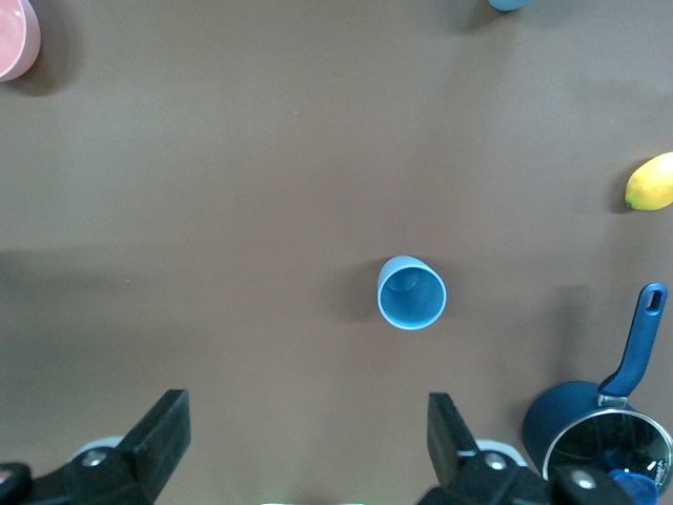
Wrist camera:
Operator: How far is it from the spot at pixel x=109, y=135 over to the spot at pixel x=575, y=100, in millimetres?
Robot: Roughly 609 mm
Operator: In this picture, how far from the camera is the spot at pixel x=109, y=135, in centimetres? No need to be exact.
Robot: Roughly 54 cm
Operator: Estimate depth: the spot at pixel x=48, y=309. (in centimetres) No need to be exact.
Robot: Roughly 59 cm
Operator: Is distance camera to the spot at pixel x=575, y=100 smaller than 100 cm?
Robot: Yes
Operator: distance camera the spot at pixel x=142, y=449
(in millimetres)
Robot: Roughly 114 mm
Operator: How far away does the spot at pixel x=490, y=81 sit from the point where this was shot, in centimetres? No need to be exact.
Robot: Roughly 51 cm
